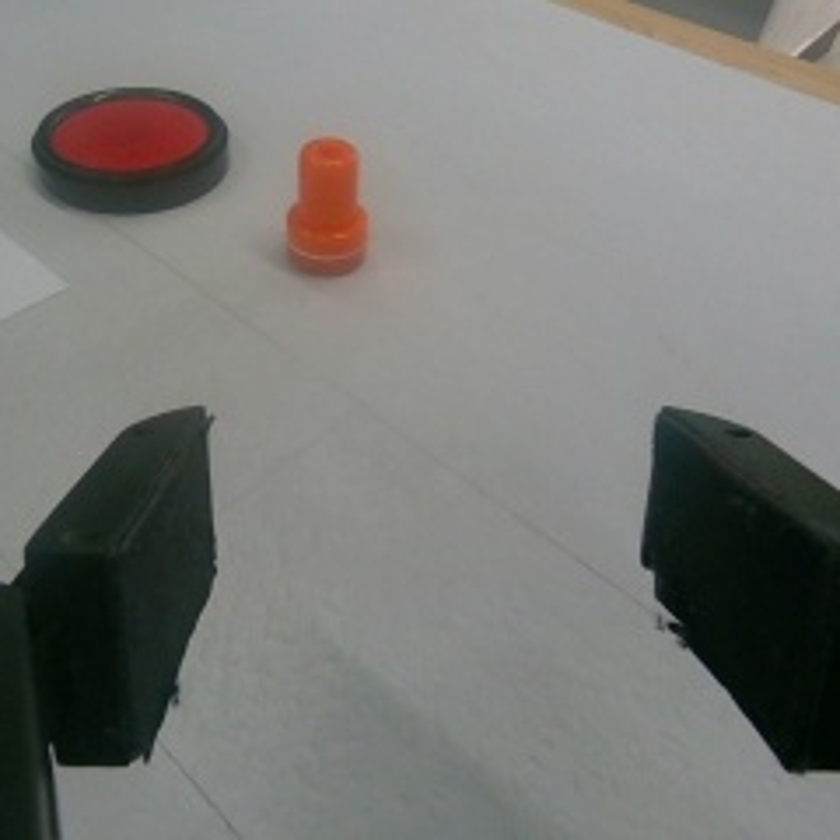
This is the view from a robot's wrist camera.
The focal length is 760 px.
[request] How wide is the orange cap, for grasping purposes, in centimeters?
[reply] 1.9 centimetres
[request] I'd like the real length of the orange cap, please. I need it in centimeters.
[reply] 4.1 centimetres
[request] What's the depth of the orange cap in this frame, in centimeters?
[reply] 23.2 centimetres
